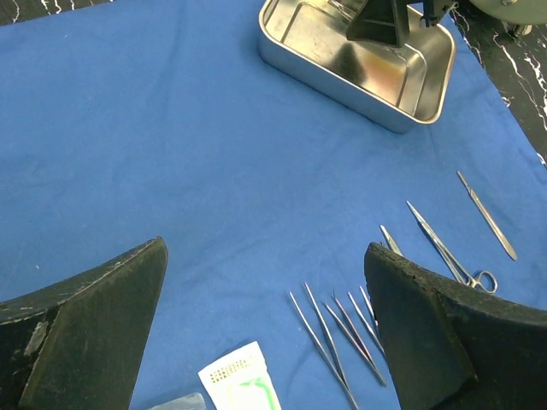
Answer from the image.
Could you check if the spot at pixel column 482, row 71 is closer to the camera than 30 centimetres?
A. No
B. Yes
A
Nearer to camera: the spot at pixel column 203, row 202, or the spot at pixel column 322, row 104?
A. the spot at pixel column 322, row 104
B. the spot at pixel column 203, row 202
B
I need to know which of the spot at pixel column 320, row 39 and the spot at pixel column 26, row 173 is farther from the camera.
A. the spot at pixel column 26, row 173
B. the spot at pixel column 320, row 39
B
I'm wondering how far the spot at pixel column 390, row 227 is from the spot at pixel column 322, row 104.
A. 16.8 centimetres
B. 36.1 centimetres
A
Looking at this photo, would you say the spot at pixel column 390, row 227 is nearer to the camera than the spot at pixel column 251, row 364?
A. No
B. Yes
A
